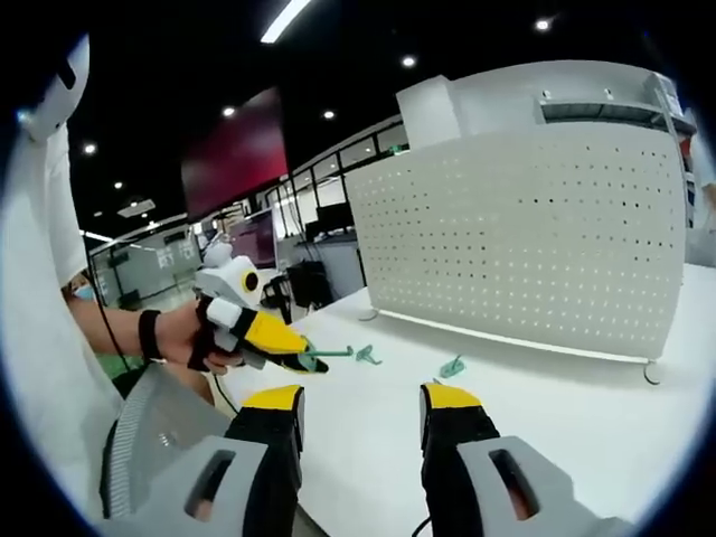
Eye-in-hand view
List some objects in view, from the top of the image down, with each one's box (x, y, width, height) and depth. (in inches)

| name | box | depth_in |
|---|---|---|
| large red screen | [181, 88, 107, 131] | 25.0 |
| black computer monitor | [317, 202, 38, 31] | 119.5 |
| black computer monitor | [228, 209, 48, 59] | 33.2 |
| black office chair | [288, 261, 47, 48] | 107.5 |

